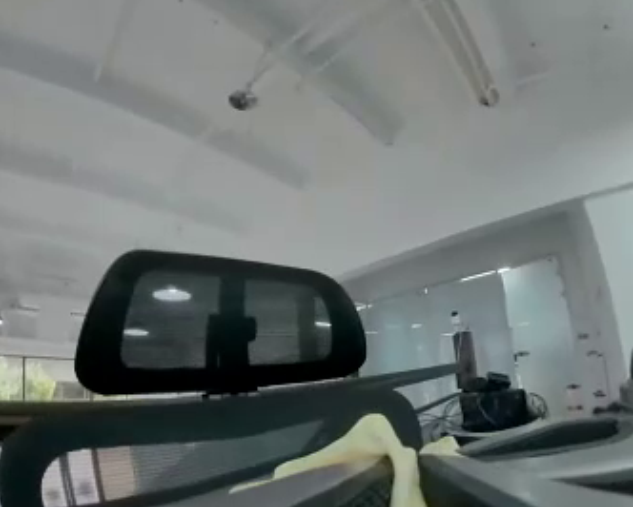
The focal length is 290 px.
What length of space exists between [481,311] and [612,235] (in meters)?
2.64

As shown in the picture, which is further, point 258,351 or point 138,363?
point 258,351

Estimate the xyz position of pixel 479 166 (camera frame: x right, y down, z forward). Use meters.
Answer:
(1.448, -0.869, 2.394)

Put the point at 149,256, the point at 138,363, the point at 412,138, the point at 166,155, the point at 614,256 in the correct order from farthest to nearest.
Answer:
the point at 166,155 → the point at 412,138 → the point at 614,256 → the point at 149,256 → the point at 138,363

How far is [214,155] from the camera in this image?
3.68m

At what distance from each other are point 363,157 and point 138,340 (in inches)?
140.67

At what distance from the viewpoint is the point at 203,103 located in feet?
10.06

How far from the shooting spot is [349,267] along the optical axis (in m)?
3.34

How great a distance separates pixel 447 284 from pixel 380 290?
3.943ft

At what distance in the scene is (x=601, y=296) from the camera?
1619 millimetres

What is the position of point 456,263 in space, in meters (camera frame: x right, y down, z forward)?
(2.086, 0.106, 4.012)

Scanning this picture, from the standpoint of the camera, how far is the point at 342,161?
3.82 m

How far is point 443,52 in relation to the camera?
2.27 m

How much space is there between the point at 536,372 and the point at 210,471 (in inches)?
170.83

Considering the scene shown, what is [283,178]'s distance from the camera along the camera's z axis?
158.56 inches

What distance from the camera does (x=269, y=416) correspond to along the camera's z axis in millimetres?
348

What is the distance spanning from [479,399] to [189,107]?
3673 mm

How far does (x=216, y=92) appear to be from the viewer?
2944 mm

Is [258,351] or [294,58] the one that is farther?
[294,58]

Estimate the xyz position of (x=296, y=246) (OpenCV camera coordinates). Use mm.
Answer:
(-281, -94, 4187)

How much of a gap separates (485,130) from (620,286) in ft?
6.17

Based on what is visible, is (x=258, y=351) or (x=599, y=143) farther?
(x=599, y=143)

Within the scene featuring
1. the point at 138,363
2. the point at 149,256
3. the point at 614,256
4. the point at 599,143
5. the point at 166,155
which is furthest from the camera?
the point at 166,155
